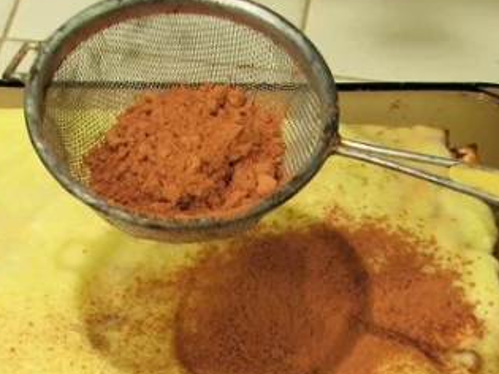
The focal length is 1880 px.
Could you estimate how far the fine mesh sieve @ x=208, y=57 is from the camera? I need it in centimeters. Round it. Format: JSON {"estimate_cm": 48}
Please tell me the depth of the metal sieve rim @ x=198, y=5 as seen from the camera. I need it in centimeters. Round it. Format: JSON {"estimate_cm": 47}
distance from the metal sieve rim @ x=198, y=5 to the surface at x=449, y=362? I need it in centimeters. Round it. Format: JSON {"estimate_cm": 11}
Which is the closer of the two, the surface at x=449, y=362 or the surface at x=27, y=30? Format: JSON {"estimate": "surface at x=449, y=362"}
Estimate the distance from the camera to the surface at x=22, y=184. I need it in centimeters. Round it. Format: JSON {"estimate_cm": 49}
